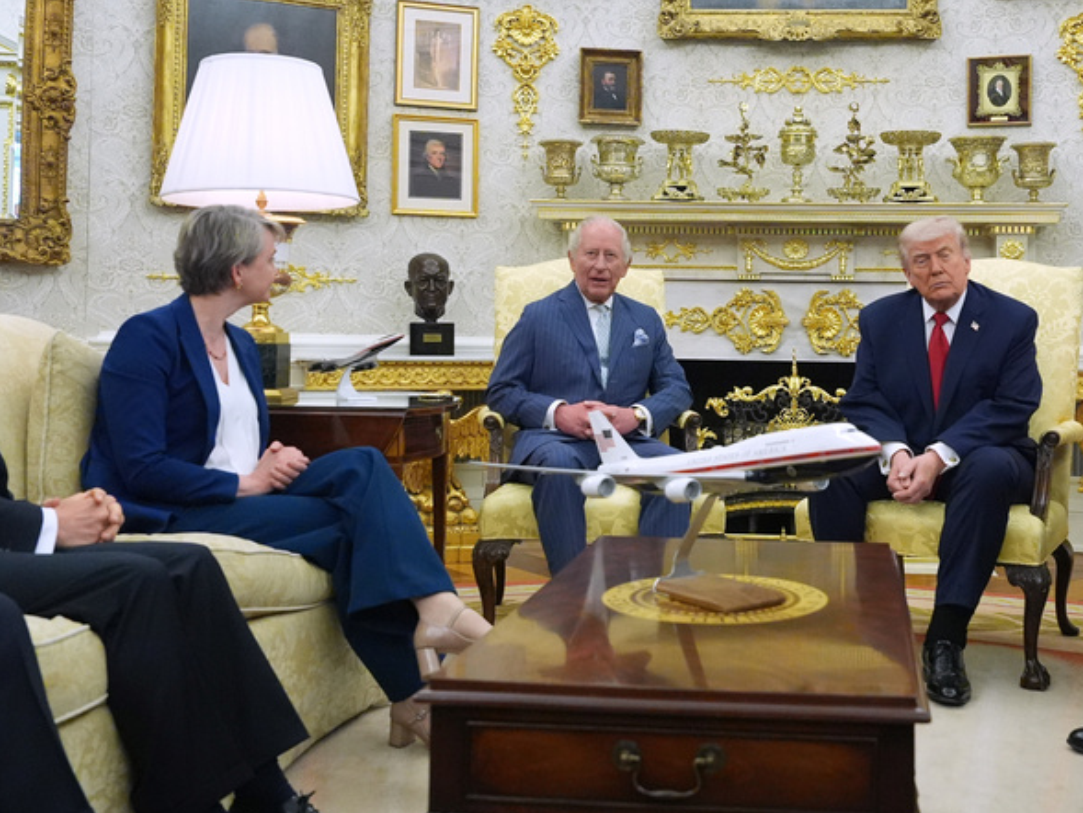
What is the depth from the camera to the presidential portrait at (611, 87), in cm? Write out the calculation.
Edge pixels: (610, 49), (610, 126)
True span parallel to the image plane ≈ 34.6 cm
Apparent span = 126 - 49 = 77 px
Focal length ≈ 1250 px
Distance = focal length × true span / apparent span = 1250 × 34.6 / 77 = 561.7 cm
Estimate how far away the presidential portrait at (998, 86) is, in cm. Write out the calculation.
Edge pixels: (998, 55), (998, 125)
True span parallel to the image plane ≈ 30.5 cm
Apparent span = 125 - 55 = 70 px
Distance = focal length × true span / apparent span = 1250 × 30.5 / 70 = 544.6 cm
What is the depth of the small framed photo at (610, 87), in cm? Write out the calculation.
Edge pixels: (611, 49), (611, 126)
True span parallel to the image plane ≈ 34.7 cm
Apparent span = 126 - 49 = 77 px
Distance = focal length × true span / apparent span = 1250 × 34.7 / 77 = 563.3 cm
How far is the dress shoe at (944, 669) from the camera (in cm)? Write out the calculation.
Edge pixels: (939, 640), (952, 707)
True span parallel to the image plane ≈ 18.3 cm
Apparent span = √((952 - 939)² + (707 - 640)²) = 68 px
Distance = focal length × true span / apparent span = 1250 × 18.3 / 68 = 336.4 cm
